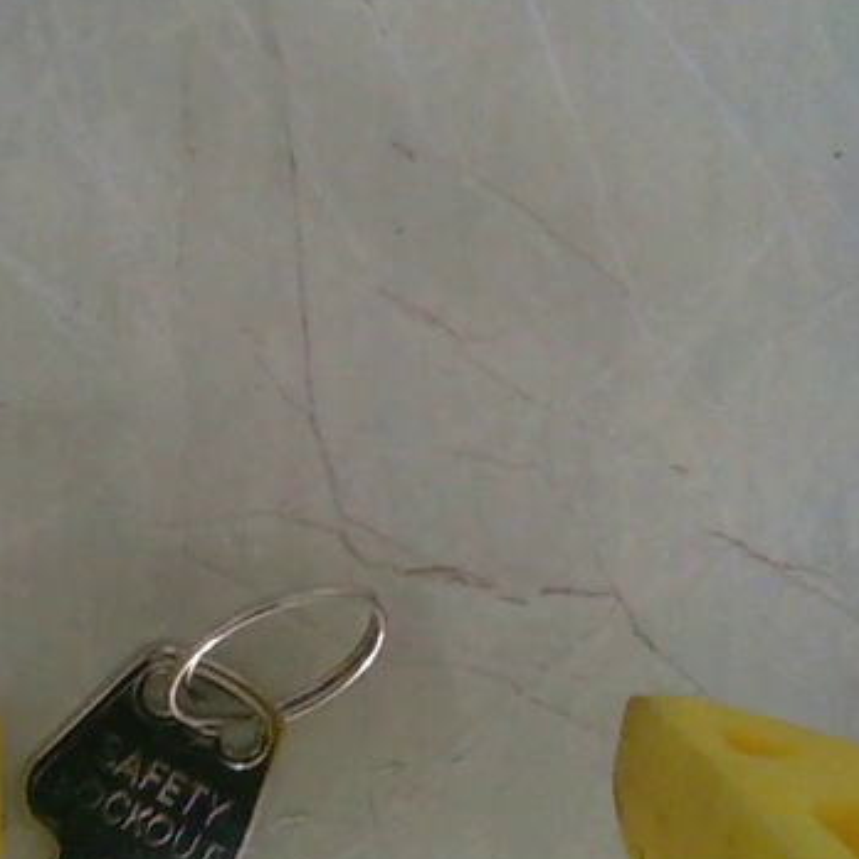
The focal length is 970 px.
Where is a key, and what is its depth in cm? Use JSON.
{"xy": [146, 798], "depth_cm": 9.6}
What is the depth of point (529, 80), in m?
0.11
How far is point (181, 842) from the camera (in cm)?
9.7
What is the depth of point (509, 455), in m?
0.11
